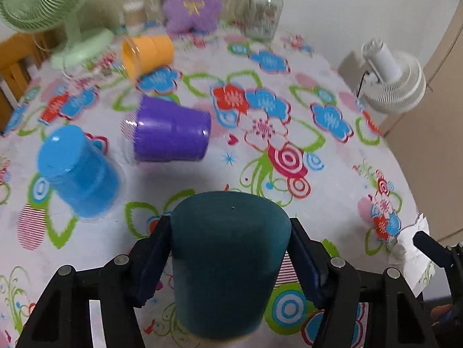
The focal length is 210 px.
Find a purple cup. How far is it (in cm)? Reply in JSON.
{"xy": [170, 132], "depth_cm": 18.2}
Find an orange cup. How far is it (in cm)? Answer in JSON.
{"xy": [142, 54], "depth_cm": 25.0}
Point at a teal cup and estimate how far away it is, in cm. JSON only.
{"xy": [230, 240], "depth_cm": 8.4}
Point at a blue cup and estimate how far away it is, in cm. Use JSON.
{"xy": [77, 169], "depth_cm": 13.0}
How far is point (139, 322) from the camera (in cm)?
13.7
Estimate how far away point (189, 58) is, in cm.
34.3
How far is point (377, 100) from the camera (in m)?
0.57
